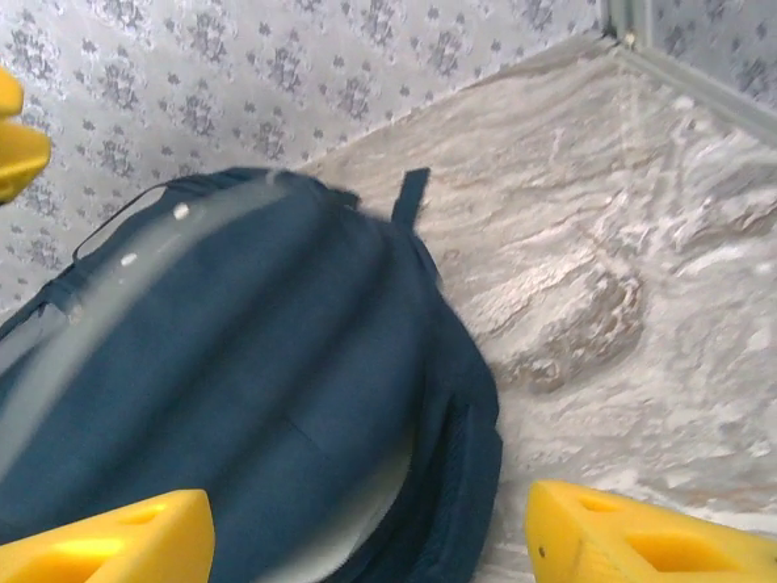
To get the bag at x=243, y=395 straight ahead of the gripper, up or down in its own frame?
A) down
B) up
A
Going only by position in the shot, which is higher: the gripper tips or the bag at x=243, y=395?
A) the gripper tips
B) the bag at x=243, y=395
B
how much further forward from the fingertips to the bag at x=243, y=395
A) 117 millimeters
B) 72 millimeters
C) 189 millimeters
A
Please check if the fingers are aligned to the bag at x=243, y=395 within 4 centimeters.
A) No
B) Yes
A
